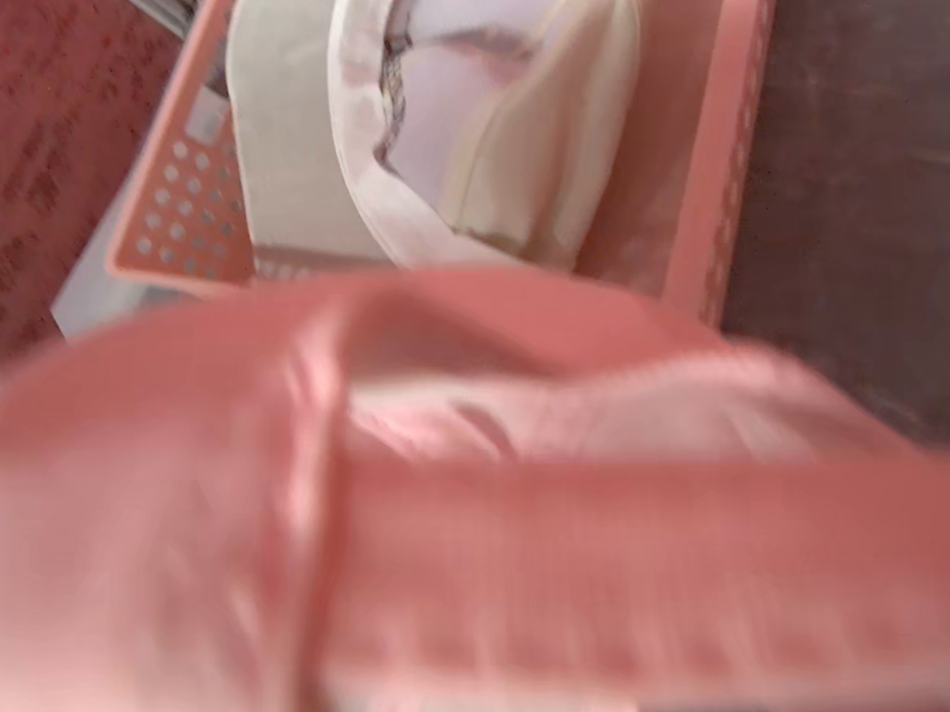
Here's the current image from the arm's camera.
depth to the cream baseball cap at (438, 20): 0.33 meters
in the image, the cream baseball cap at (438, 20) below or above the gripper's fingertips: above
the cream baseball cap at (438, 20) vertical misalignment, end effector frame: up: 0.05 meters
